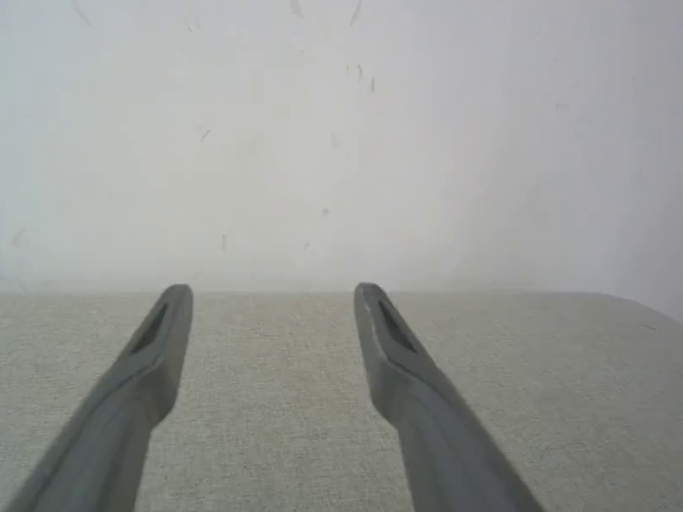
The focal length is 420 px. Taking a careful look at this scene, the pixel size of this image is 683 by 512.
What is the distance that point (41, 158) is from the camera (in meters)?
0.39

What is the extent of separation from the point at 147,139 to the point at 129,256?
143mm

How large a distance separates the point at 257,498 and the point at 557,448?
0.19m

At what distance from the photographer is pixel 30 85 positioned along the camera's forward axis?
0.35 m

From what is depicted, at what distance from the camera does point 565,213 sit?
650 mm

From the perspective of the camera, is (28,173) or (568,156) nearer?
(28,173)

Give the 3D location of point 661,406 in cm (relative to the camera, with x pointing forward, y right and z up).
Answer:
(34.7, 24.1, -11.4)

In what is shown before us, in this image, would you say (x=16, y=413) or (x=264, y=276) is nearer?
(x=16, y=413)

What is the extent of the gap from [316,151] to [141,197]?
0.20 meters

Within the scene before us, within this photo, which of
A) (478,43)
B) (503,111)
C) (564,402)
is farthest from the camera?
(503,111)

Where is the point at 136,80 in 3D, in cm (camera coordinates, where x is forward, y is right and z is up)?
(38.2, -20.1, 17.2)

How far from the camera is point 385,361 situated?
82 millimetres

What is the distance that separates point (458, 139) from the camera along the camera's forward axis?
1.738 ft

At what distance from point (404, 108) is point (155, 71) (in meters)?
0.27

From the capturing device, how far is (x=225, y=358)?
29.0 centimetres

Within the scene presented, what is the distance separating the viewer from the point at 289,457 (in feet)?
0.74

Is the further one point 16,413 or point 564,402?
point 564,402

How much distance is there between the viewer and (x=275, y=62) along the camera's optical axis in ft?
1.37

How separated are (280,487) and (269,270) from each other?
0.35 m

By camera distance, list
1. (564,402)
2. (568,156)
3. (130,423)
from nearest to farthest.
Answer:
1. (130,423)
2. (564,402)
3. (568,156)

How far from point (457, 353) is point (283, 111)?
294 millimetres

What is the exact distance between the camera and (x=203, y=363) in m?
0.28

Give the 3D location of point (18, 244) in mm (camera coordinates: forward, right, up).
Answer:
(420, -357, 12)
